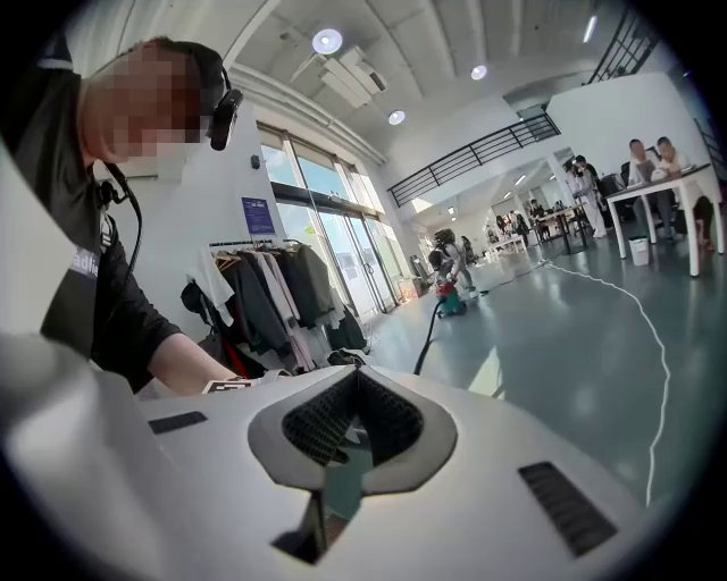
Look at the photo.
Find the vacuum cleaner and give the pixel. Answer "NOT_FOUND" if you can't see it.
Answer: (x=452, y=297)
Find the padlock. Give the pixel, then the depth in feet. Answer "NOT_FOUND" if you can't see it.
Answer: NOT_FOUND
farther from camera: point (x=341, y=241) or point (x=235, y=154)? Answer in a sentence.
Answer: Ranking point (x=341, y=241) and point (x=235, y=154) by depth, the farther comes out as point (x=341, y=241).
